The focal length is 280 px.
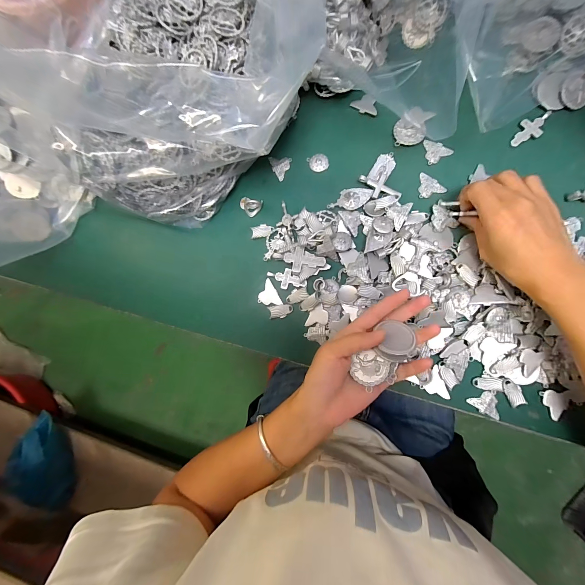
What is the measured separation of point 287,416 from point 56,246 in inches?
14.85

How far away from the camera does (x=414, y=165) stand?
13.25 inches

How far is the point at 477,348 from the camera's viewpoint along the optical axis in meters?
0.309

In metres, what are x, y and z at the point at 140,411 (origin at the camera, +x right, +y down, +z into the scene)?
(-0.599, 0.470, 1.095)

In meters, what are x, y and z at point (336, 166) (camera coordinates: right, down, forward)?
(0.055, -0.158, 0.349)

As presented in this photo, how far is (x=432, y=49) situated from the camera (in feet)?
1.101

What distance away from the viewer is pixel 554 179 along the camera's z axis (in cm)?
32.1

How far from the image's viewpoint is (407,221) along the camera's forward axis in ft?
1.083

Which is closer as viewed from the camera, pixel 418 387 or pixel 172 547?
pixel 172 547

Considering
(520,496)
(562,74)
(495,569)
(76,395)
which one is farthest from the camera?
(76,395)

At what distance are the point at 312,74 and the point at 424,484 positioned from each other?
507mm

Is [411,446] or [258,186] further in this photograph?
[411,446]

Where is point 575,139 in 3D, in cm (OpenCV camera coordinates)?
(32.0, -17.3, 31.4)

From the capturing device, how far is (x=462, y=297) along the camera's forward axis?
30.5 centimetres

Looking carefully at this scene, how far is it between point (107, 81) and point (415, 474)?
56.2 cm

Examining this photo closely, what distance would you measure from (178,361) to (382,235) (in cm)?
101.6

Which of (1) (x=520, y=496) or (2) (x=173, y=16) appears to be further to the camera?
(1) (x=520, y=496)

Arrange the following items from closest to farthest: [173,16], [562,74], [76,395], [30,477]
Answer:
[173,16] → [562,74] → [30,477] → [76,395]

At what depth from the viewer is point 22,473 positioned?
2.582 feet

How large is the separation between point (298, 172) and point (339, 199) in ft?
0.211

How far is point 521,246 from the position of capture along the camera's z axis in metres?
0.245

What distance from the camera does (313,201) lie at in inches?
13.73

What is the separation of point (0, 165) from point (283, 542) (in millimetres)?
497
